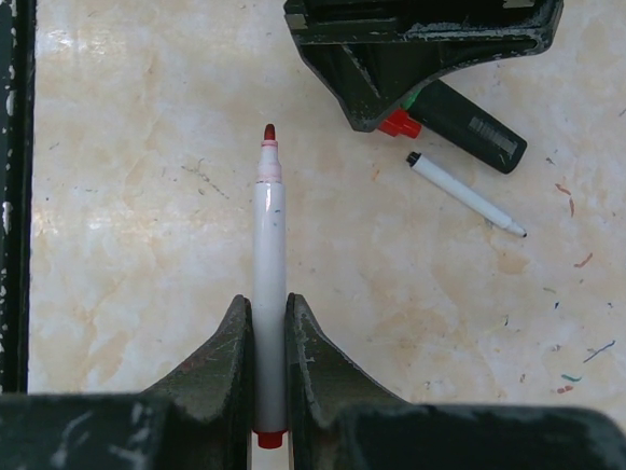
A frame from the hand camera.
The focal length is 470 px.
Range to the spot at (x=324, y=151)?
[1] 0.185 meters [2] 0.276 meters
[2]
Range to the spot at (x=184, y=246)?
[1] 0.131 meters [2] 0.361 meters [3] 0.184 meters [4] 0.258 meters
[4]
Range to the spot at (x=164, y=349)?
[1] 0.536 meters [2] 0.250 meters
[2]
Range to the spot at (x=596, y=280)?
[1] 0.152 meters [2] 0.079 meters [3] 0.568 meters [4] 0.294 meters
[4]
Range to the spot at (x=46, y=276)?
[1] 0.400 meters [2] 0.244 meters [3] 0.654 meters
[2]
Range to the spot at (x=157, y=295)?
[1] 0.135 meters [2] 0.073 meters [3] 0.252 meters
[3]
